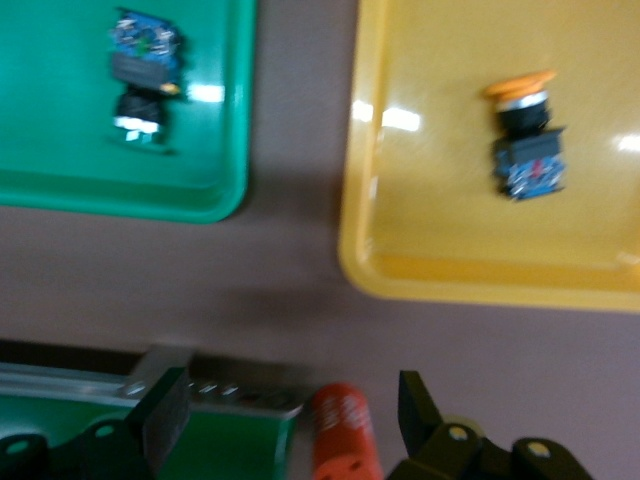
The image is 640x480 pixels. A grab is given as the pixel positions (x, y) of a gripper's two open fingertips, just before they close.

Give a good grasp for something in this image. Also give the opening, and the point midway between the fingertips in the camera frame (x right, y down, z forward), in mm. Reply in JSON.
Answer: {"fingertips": [[515, 202], [525, 69]], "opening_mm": 90, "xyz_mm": [138, -72, 268]}

